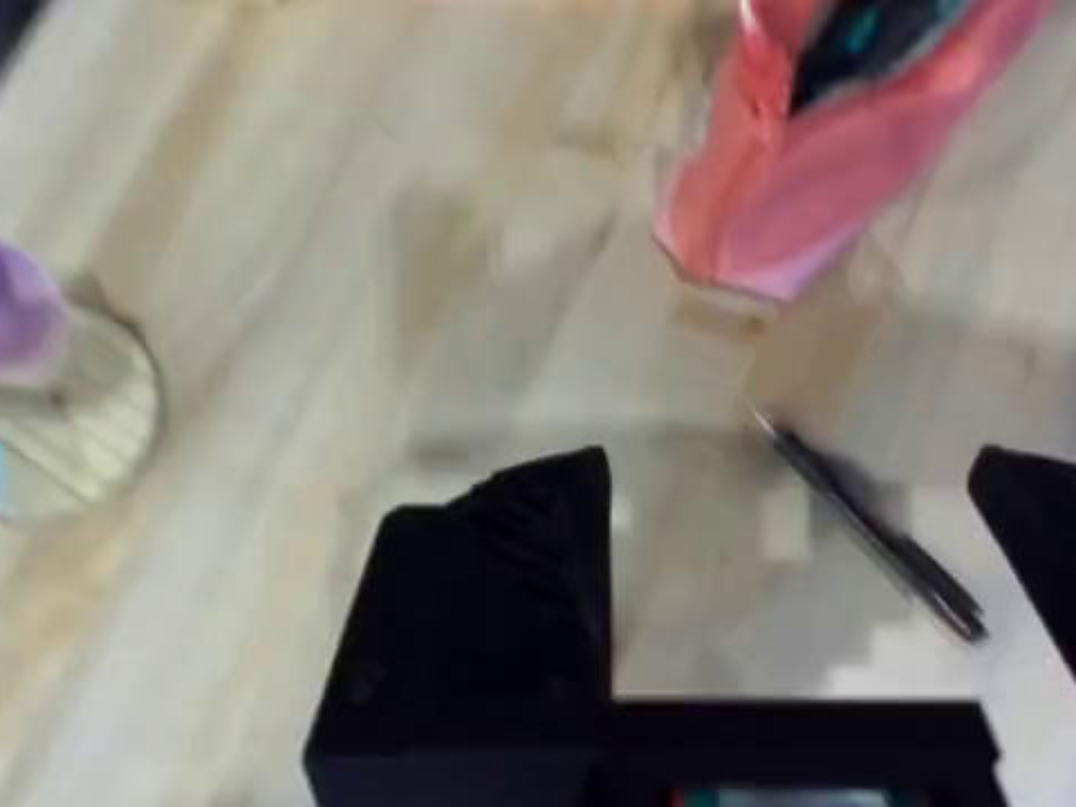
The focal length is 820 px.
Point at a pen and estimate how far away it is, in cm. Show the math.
Location: (893, 548)
Edges: (768, 433), (984, 635)
Size in the image = √((984 - 768)² + (635 - 433)²) = 296 px
True size ≈ 12.8 cm
Depth = focal length × true size / size in the image = 820 × 12.8 / 296 = 35.5 cm
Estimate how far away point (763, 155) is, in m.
0.31
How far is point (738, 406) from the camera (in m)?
0.38
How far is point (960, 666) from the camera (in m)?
0.37
